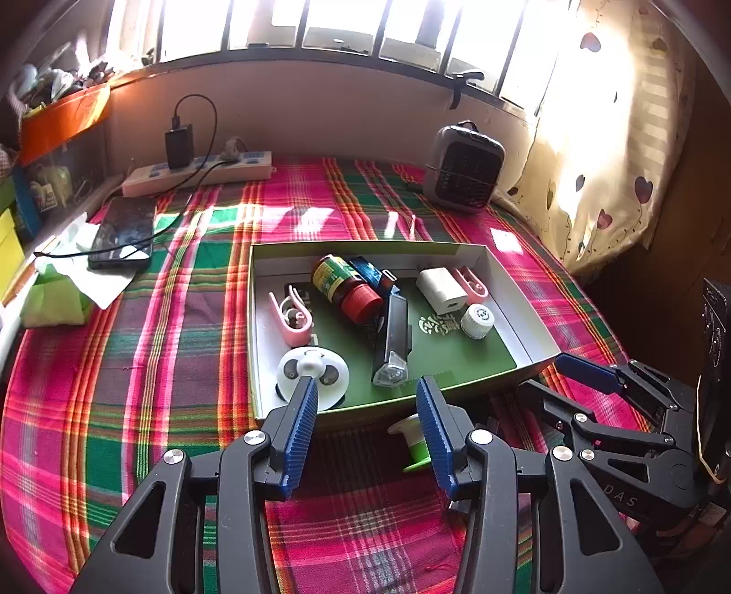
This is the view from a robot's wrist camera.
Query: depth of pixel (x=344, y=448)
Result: about 0.16 m
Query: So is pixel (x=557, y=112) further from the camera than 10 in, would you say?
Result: yes
